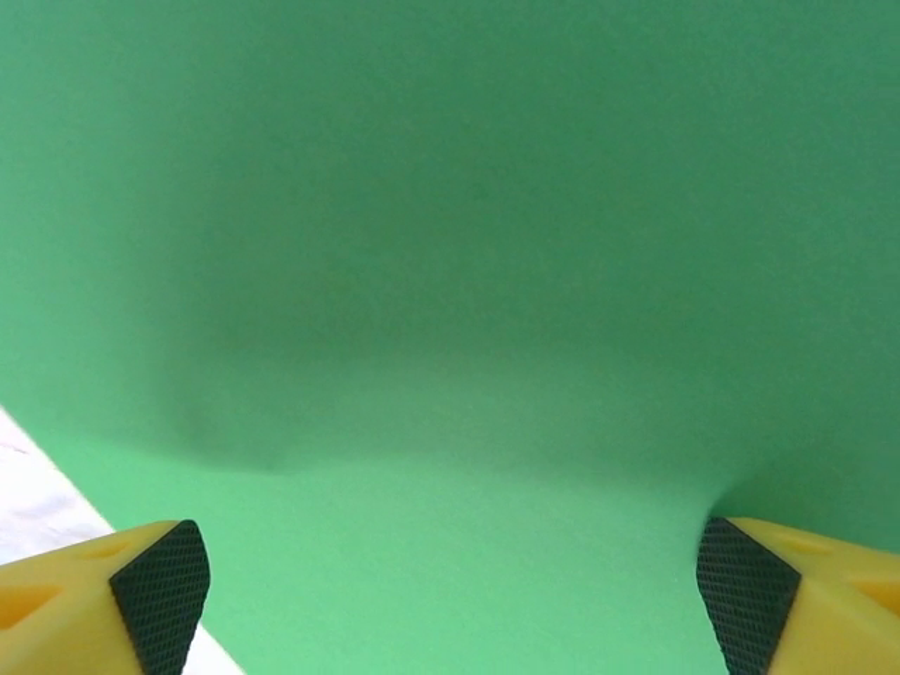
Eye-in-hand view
What's the approach-axis offset to the green sheet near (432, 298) from the fingertips in centimetres? A rough figure will do.
1
Verify: TCP axis passes within 3 centimeters of the green sheet. Answer yes or no.
No.
